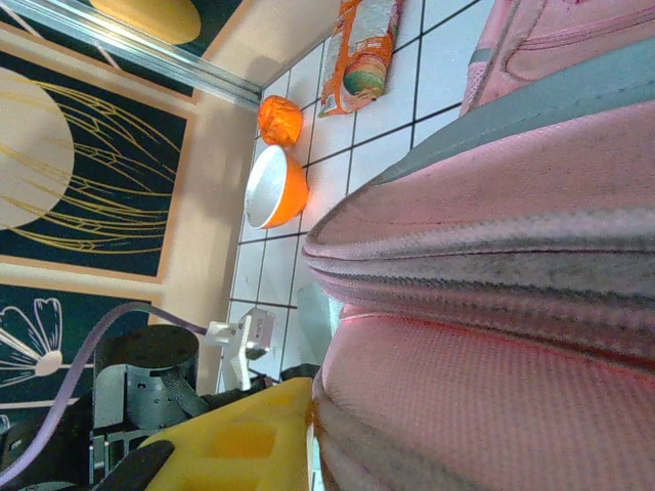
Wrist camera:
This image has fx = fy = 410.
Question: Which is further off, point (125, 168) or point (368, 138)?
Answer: point (125, 168)

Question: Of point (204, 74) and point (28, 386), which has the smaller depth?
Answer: point (28, 386)

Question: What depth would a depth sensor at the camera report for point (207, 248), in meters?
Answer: 0.777

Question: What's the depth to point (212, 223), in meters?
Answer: 0.785

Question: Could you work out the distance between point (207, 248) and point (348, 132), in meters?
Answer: 0.401

